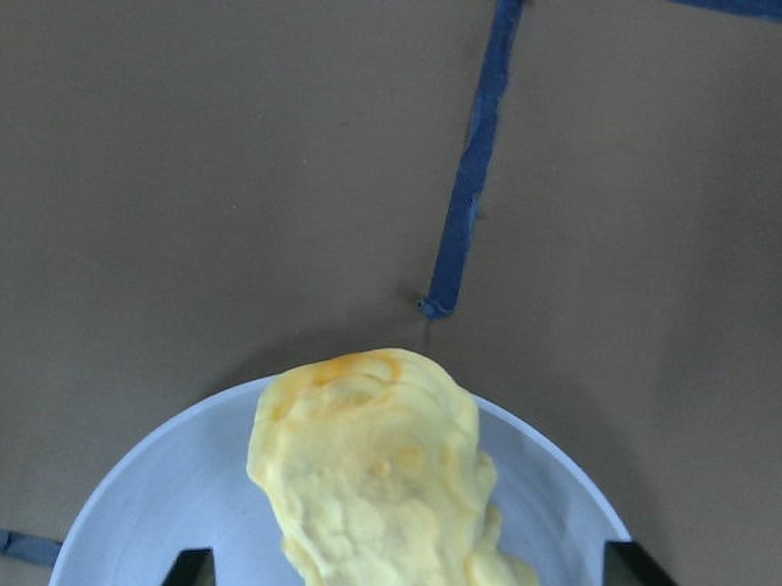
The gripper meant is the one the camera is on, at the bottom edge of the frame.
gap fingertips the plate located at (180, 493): 92 mm.
